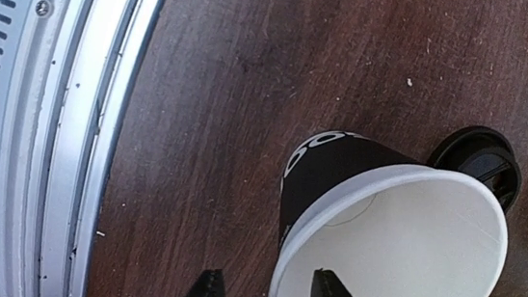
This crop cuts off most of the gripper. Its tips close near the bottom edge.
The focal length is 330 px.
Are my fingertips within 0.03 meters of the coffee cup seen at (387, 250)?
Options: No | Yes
No
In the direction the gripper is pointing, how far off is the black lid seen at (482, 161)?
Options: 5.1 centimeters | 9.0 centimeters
9.0 centimeters
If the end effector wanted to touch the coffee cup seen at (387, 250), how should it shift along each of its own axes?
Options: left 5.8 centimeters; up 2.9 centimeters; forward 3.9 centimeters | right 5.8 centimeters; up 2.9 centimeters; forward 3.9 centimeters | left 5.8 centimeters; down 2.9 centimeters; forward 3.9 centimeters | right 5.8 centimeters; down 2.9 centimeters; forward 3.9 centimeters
right 5.8 centimeters; down 2.9 centimeters; forward 3.9 centimeters
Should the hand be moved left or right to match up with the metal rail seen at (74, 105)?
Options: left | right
left
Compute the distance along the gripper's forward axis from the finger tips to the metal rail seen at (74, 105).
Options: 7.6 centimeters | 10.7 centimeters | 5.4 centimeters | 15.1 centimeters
10.7 centimeters
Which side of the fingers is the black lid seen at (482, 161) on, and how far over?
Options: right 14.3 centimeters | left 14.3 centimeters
right 14.3 centimeters
